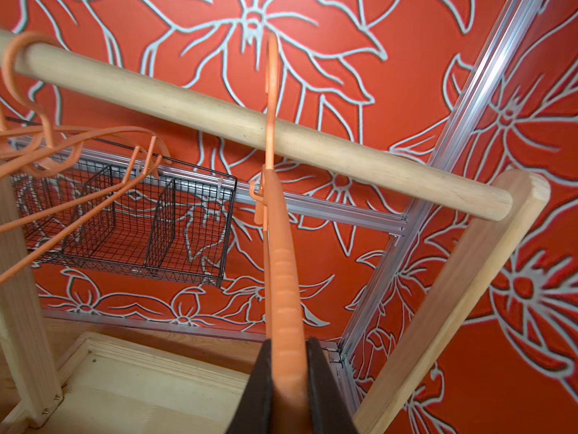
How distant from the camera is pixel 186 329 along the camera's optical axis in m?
0.680

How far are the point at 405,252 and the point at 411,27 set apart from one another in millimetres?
415

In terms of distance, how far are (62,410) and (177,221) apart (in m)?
0.368

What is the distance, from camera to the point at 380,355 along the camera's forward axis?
24.67 inches

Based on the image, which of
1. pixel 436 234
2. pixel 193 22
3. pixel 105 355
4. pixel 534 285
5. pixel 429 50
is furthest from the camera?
pixel 105 355

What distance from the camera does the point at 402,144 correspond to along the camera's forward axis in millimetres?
496

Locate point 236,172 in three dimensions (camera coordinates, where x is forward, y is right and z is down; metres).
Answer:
(0.504, -0.104, -0.083)

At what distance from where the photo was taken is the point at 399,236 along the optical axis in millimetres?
577

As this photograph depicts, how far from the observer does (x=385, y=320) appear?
0.626 m

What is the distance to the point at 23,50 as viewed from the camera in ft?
0.649

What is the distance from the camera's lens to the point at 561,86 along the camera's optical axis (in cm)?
32.7

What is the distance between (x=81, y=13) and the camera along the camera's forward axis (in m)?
0.367

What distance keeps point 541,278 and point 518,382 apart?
0.129m

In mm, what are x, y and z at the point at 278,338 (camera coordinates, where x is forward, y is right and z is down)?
(82, -3, 36)

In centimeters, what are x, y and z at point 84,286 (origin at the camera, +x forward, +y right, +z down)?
(62.0, -49.1, 15.5)

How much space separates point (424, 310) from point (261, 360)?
11.39 inches

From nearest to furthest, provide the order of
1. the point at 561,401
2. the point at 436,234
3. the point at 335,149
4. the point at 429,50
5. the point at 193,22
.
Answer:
the point at 335,149 < the point at 561,401 < the point at 193,22 < the point at 429,50 < the point at 436,234

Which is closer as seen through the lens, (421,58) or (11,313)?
(11,313)

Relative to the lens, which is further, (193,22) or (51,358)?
(51,358)

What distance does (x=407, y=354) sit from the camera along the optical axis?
0.320m

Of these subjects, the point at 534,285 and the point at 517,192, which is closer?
the point at 517,192

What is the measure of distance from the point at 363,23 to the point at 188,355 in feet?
2.414

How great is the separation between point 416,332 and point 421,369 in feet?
0.122
